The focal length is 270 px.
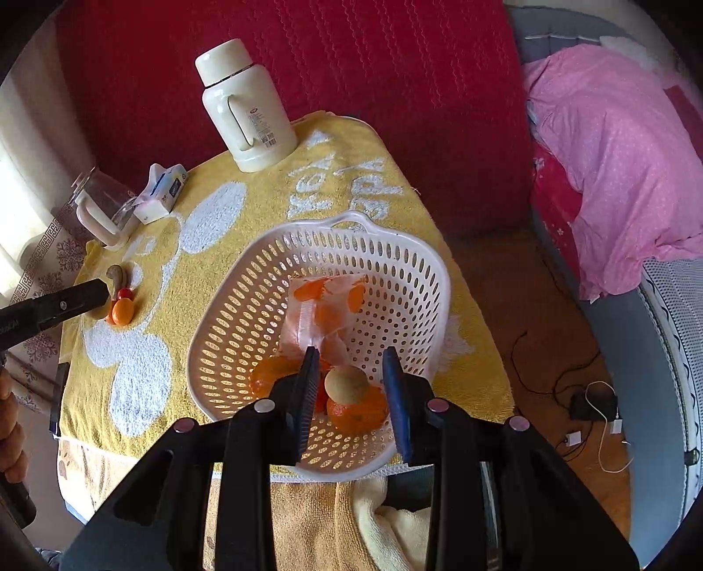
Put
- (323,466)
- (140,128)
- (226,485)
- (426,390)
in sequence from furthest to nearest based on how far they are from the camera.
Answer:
(140,128)
(323,466)
(426,390)
(226,485)

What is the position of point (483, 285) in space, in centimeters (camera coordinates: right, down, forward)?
(53.1, -1.1, 96.6)

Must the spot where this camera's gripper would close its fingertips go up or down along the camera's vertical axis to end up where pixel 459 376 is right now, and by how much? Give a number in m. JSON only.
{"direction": "down", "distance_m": 0.034}

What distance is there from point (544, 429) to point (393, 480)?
0.840 meters

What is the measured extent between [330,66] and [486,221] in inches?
33.98

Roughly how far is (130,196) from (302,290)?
1.955 feet

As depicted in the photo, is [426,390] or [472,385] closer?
[426,390]

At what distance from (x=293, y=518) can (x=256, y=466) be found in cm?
16.0

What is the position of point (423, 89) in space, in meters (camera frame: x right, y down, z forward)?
(0.250, -0.660, 0.697)

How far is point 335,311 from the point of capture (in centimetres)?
19.0

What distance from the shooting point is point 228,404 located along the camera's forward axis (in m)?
0.168

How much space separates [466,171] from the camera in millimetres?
886

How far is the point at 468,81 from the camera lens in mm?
659

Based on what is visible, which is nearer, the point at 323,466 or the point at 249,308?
the point at 323,466

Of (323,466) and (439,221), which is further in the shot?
(439,221)

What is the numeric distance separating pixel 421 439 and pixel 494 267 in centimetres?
109.9

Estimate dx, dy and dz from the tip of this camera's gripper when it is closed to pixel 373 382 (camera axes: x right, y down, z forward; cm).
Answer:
(1.8, 3.4, 6.6)

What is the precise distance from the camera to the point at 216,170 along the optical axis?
48.3cm

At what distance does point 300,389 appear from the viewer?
3.52 inches

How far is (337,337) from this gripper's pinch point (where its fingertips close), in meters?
0.062

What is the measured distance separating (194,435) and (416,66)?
100.1cm

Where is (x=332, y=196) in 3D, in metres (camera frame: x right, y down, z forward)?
(-0.020, -0.117, 0.330)

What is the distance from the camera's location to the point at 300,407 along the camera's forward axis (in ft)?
0.264

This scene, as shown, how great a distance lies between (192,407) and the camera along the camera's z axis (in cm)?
22.5

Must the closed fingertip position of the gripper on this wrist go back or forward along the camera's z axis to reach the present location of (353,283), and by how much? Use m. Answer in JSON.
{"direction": "forward", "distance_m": 0.071}

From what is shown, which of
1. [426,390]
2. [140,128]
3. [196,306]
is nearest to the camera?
[426,390]

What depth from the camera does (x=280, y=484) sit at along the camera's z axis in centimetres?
16.9
